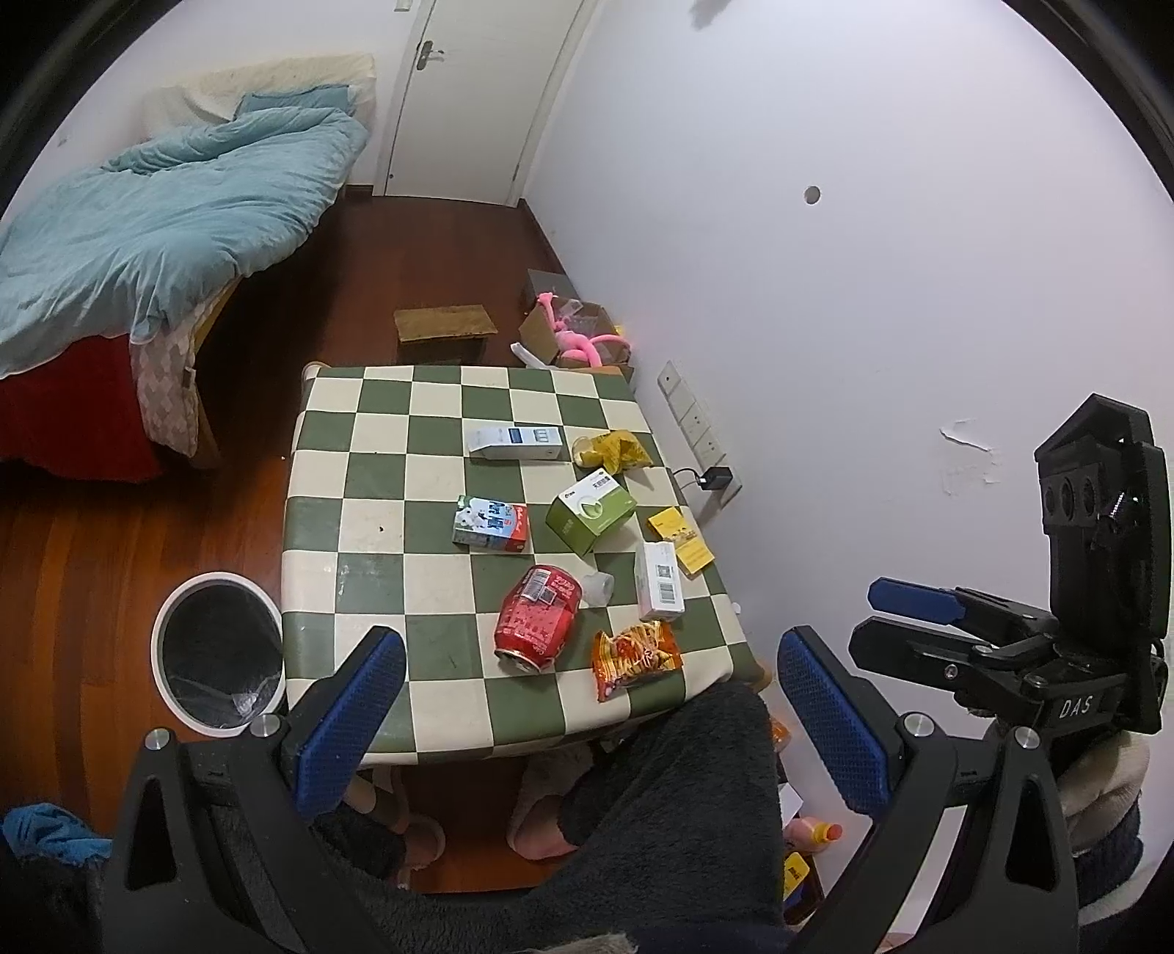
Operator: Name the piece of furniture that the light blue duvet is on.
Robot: The bed
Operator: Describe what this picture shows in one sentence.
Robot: A bedroom seen from behind a gripper's blue-padded jaws, with a checkered table holding a red can, small boxes and wrappers, and a bed with light blue bedding in the background.
Operator: Hey, how wide's the milk carton at (490, 523)? Answer in cm. Digits only.
Robot: 5.9
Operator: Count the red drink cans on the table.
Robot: One red can
